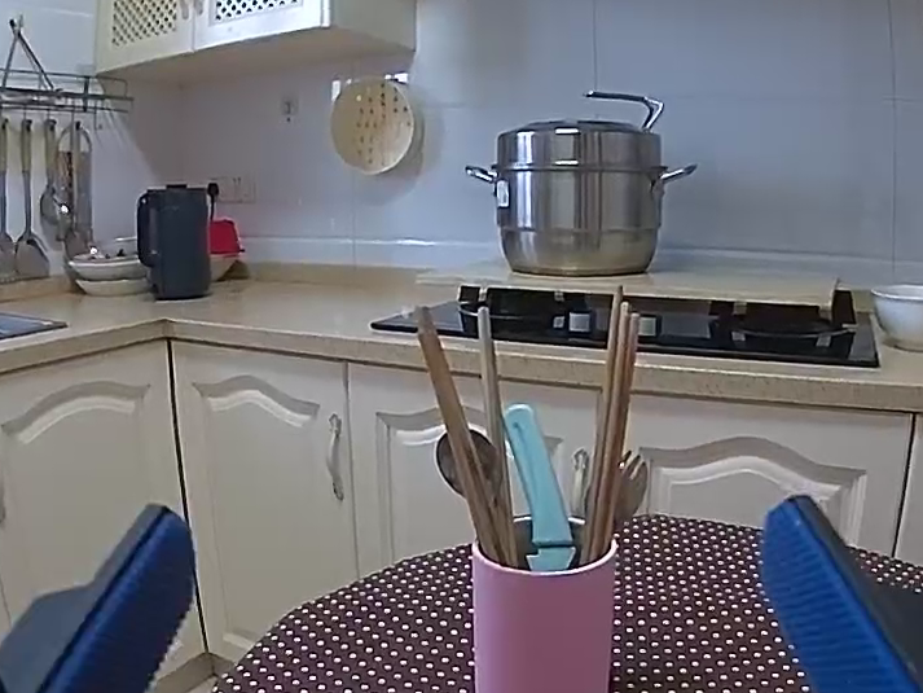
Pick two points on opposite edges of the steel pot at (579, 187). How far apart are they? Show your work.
Actual size ≈ 28.9 cm
Opposite edges: (500, 235), (661, 160)
Apparent size = √((661 - 500)² + (235 - 160)²) = 178 px
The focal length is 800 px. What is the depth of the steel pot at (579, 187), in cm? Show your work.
Depth = focal length · actual size / apparent size = 800 · 28.9 / 178 = 129.9 cm
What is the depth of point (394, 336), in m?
1.204
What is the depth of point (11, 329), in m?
1.252
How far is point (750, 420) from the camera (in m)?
0.948
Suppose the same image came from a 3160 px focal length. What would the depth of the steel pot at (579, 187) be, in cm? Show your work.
Depth = focal length · actual size / apparent size = 3160 · 28.9 / 178 = 513.1 cm
